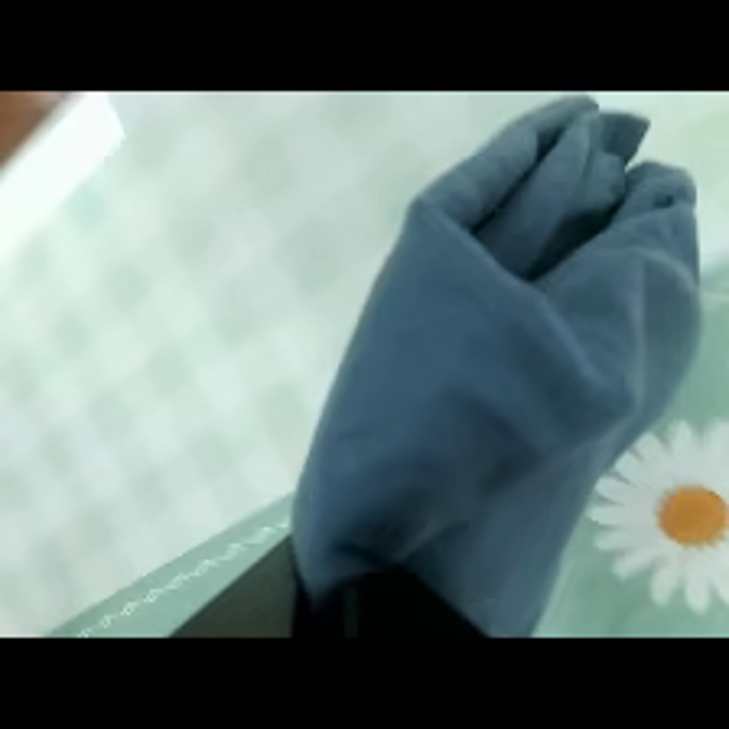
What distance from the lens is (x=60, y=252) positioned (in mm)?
666

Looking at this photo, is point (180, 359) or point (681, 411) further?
point (180, 359)

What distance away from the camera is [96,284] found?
2.139 feet

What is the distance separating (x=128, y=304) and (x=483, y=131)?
0.324m

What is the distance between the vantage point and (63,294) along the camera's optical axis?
0.672 meters

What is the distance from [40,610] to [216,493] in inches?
10.67

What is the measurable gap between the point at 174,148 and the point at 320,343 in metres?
0.197

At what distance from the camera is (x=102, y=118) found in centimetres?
62.2

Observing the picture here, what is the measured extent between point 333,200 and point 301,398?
15.1 centimetres

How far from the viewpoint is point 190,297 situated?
609 mm

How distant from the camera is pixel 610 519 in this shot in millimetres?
485

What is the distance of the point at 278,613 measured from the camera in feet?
0.470

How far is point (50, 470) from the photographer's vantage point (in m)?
0.718

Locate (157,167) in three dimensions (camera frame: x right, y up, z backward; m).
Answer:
(-0.128, 0.191, -0.601)

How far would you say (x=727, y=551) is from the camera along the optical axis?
45.9 cm

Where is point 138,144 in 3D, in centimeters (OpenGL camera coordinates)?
(-14.5, 21.2, -60.8)

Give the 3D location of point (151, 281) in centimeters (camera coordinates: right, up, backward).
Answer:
(-13.8, 10.4, -62.4)

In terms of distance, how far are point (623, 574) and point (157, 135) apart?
47.5 centimetres

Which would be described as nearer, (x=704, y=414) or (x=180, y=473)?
(x=704, y=414)

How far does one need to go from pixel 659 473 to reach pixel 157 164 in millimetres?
436
